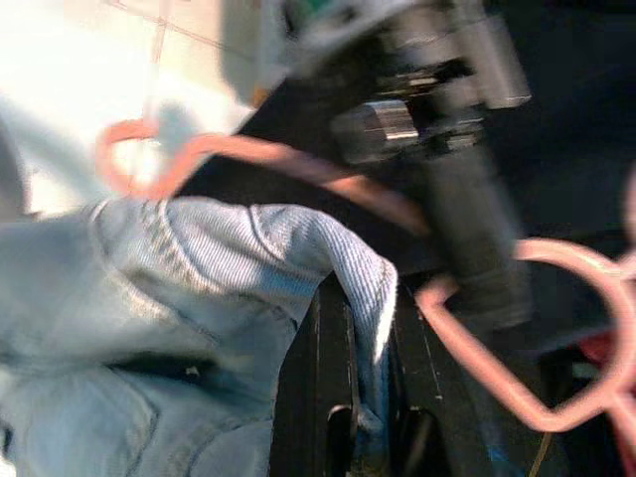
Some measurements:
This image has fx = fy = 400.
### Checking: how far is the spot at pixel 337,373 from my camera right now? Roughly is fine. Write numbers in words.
Seven centimetres.

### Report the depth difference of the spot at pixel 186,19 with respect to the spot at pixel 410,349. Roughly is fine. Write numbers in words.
Ninety-one centimetres.

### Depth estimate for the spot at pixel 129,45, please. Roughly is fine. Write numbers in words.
Ninety centimetres.

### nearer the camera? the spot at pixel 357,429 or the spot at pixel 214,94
The spot at pixel 357,429.

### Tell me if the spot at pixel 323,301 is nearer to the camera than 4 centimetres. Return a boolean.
False

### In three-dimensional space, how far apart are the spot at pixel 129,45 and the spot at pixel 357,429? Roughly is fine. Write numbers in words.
One hundred five centimetres.

